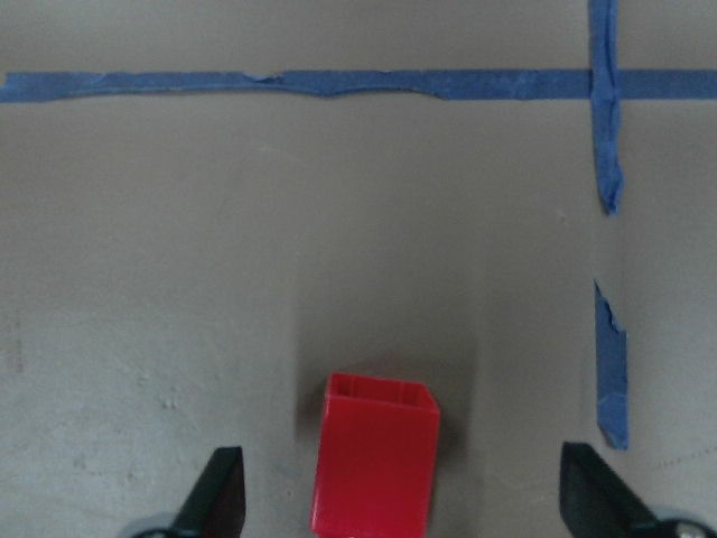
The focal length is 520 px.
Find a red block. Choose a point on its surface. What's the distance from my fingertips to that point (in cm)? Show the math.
Where the fingertips would meet: at (399, 456), depth ≈ 16.0 cm
Red block: at (376, 466), depth ≈ 13.8 cm
Ahead = object depth − fingertip depth = 13.8 − 16.0 = -2.2 cm
Right of the fingertips ≈ -0.7 cm
Down from the fingertips ≈ -0.5 cm
Total distance = √(ahead² + right² + down²) = √((-2.2)² + (-0.7)² + (-0.5)²) = 2.4 cm
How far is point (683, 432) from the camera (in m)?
0.17
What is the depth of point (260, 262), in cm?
16.9
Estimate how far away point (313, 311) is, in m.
0.17
